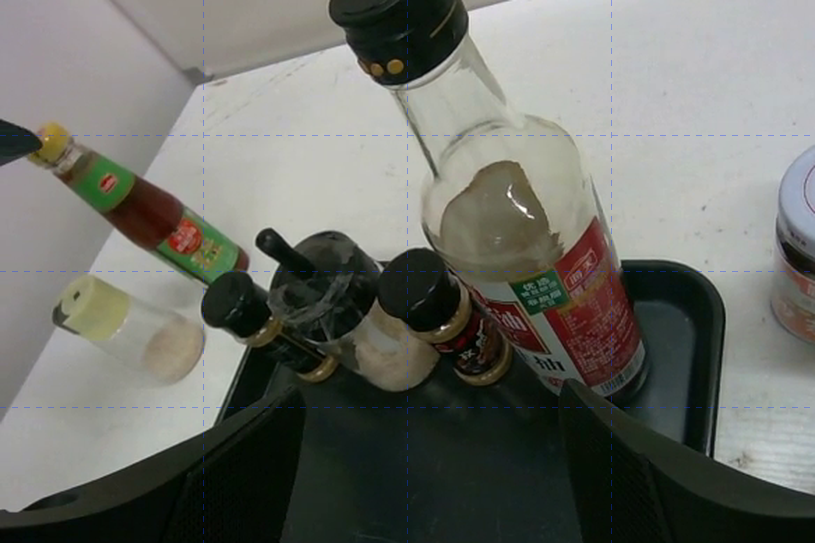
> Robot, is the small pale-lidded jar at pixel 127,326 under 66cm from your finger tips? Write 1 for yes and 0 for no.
1
